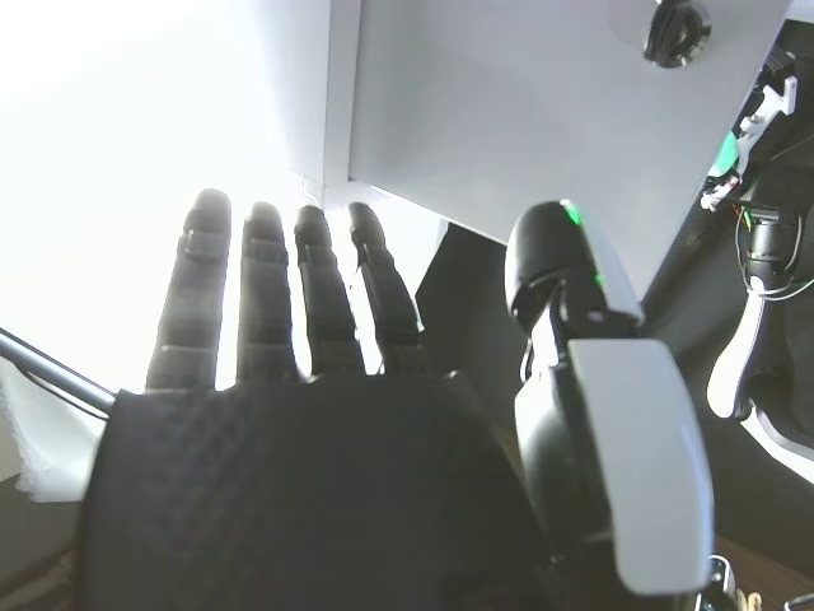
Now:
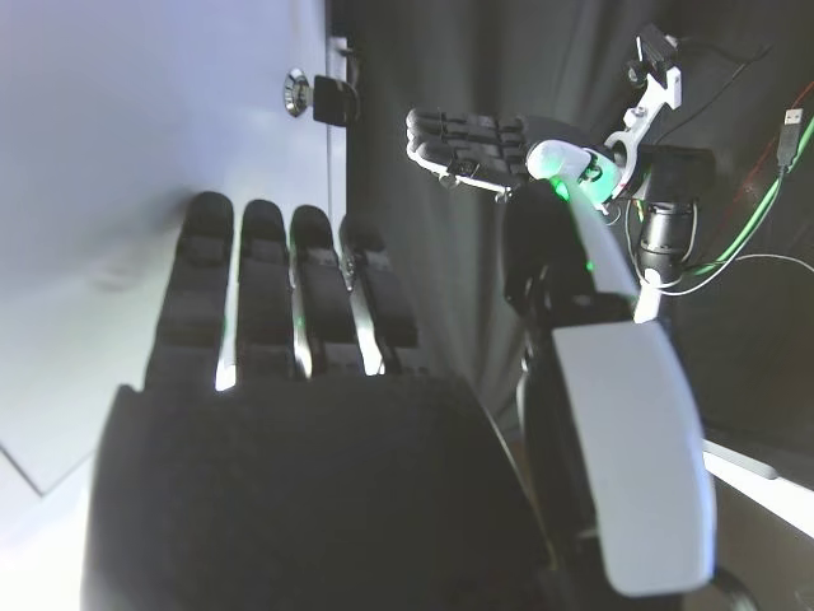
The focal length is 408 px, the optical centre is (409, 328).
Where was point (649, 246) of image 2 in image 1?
[752, 254]
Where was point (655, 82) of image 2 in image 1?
[773, 90]
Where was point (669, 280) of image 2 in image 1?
[774, 287]
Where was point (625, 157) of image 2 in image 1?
[738, 161]
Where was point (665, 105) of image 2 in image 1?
[780, 112]
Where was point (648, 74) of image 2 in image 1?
[766, 84]
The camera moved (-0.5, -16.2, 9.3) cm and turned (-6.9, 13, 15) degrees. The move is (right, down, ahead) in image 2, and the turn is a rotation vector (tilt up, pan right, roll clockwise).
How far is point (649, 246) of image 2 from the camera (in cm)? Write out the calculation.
In image 1: (752, 254)
Lens distortion: too large to triangulate
Depth by eye ≈ 46.3 cm
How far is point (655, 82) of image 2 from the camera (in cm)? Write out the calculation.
In image 1: (773, 90)
Lens distortion: too large to triangulate
Depth by eye ≈ 32.6 cm
